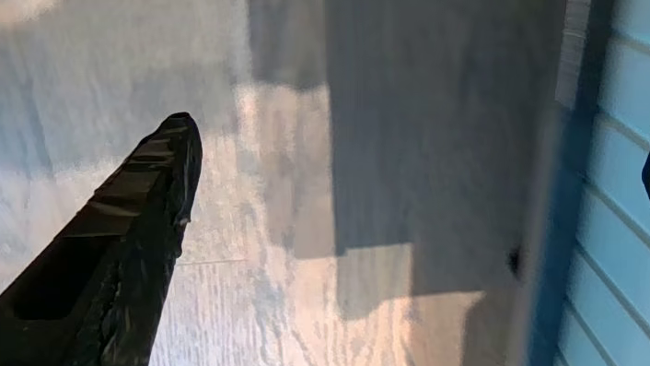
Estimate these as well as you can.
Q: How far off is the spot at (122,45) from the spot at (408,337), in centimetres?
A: 33.5 centimetres
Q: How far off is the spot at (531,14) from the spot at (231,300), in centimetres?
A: 31.8 centimetres
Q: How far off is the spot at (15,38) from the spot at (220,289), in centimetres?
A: 23.0 centimetres
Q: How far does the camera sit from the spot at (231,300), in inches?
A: 19.2 inches
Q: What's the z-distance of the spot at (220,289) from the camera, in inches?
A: 18.9 inches
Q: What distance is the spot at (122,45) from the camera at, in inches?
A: 15.4 inches
